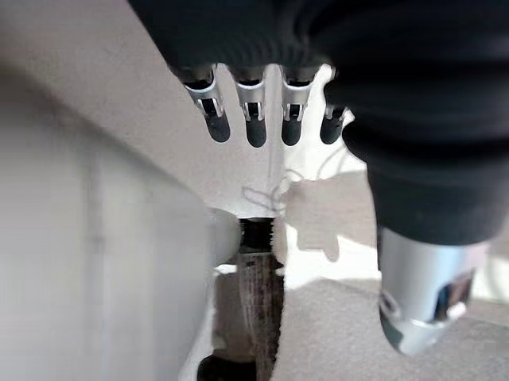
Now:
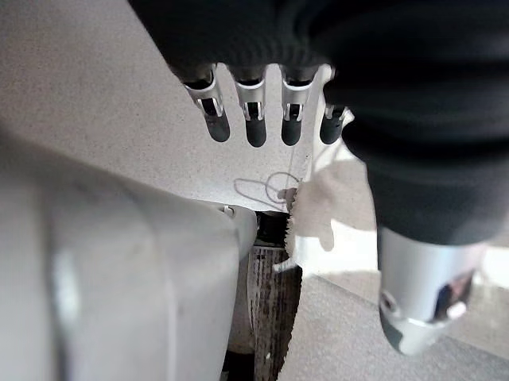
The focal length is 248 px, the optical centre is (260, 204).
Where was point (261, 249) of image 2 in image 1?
[250, 256]
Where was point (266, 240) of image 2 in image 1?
[254, 246]
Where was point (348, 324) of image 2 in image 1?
[328, 310]
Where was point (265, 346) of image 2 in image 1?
[264, 351]
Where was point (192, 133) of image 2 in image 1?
[171, 152]
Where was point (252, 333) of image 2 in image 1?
[250, 341]
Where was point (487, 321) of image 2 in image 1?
hidden
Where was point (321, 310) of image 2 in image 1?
[303, 301]
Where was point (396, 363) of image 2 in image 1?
[375, 340]
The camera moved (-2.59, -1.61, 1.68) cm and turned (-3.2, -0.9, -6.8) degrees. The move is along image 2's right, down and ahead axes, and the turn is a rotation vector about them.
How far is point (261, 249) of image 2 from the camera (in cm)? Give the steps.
Same point in image 1: (250, 256)
Lens distortion: small
Without the rotation = (250, 256) rotated by (3.2, 0.9, 6.8) degrees = (249, 240)
Parallax in x = 249 - 261 = -12 px
Pixels from centre = 249 - 260 = -11 px
Depth = (focal length * move right - pixels from centre * move ahead) / parallax = (248 * (-2.59) - (-11) * 1.68) / (-12) = (-642.32 - (-18.48)) / (-12) = -623.84 / (-12) = 52.0 cm
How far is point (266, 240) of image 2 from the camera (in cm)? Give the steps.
Same point in image 1: (254, 246)
Lens distortion: small
Without the rotation = (254, 246) rotated by (3.2, 0.9, 6.8) degrees = (254, 231)
Parallax in x = 254 - 266 = -12 px
Pixels from centre = 254 - 260 = -6 px
Depth = (focal length * move right - pixels from centre * move ahead) / parallax = (248 * (-2.59) - (-6) * 1.68) / (-12) = (-642.32 - (-10.08)) / (-12) = -632.24 / (-12) = 52.7 cm
